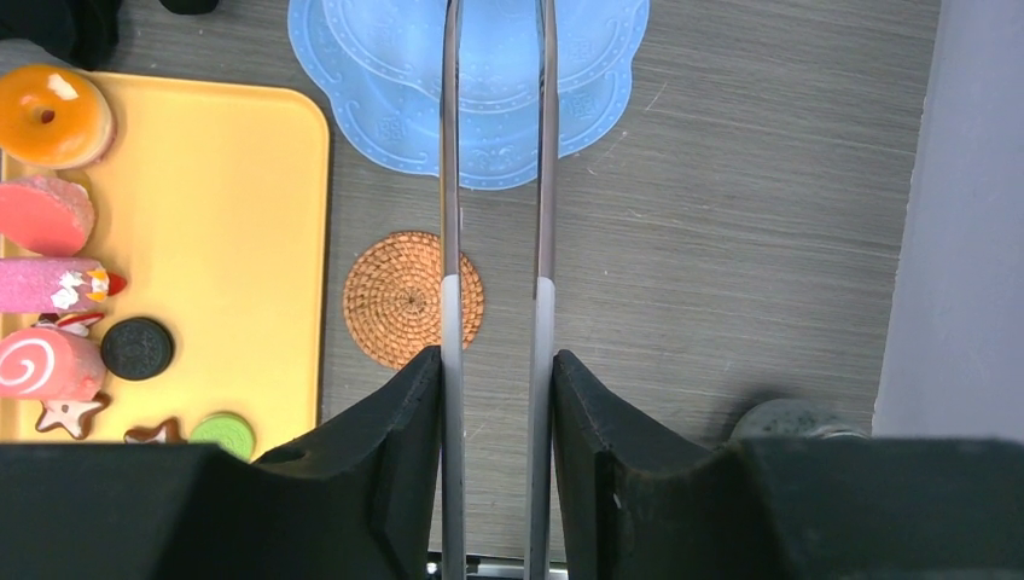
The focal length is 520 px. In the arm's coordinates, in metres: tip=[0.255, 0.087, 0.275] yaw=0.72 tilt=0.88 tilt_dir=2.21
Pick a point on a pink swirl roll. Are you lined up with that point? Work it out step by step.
Pink swirl roll: pixel (51, 363)
Spot straight below the gripper: (470, 322)
Error right in the picture ≈ -0.278 m
Error up in the picture ≈ -0.023 m
Picture right, in the arm's axes = (cos(yaw), sin(yaw)) = (cos(0.72), sin(0.72)) = (0.752, 0.659)
Picture up, in the arm's axes = (-sin(yaw), cos(yaw)) = (-0.659, 0.752)
Move = error right × picture right + error up × picture up = -0.278 × (0.752, 0.659) + (-0.023) × (-0.659, 0.752) = (-0.194, -0.200) m
Goal = tip + move = (0.255, 0.087) + (-0.194, -0.200) = (0.061, -0.113) m
Distance to move = √((-0.194)² + (-0.200)²) = 0.279 m
Lined up (within 0.02 m)? 0.279 ≥ 0.02, so no
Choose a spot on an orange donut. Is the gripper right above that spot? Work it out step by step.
Orange donut: pixel (54, 109)
Spot straight below the gripper: (470, 322)
Error right in the picture ≈ -0.277 m
Error up in the picture ≈ 0.146 m
Picture right, in the arm's axes = (cos(yaw), sin(yaw)) = (cos(0.72), sin(0.72)) = (0.752, 0.659)
Picture up, in the arm's axes = (-sin(yaw), cos(yaw)) = (-0.659, 0.752)
Move = error right × picture right + error up × picture up = -0.277 × (0.752, 0.659) + 0.146 × (-0.659, 0.752) = (-0.305, -0.073) m
Goal = tip + move = (0.255, 0.087) + (-0.305, -0.073) = (-0.050, 0.014) m
Distance to move = √((-0.305)² + (-0.073)²) = 0.314 m
Lined up (within 0.02 m)? 0.314 ≥ 0.02, so no
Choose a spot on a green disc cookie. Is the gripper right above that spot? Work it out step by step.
Green disc cookie: pixel (222, 429)
Spot straight below the gripper: (470, 322)
Error right in the picture ≈ -0.183 m
Error up in the picture ≈ -0.078 m
Picture right, in the arm's axes = (cos(yaw), sin(yaw)) = (cos(0.72), sin(0.72)) = (0.752, 0.659)
Picture up, in the arm's axes = (-sin(yaw), cos(yaw)) = (-0.659, 0.752)
Move = error right × picture right + error up × picture up = -0.183 × (0.752, 0.659) + (-0.078) × (-0.659, 0.752) = (-0.086, -0.179) m
Goal = tip + move = (0.255, 0.087) + (-0.086, -0.179) = (0.169, -0.092) m
Distance to move = √((-0.086)² + (-0.179)²) = 0.199 m
Lined up (within 0.02 m)? 0.199 ≥ 0.02, so no
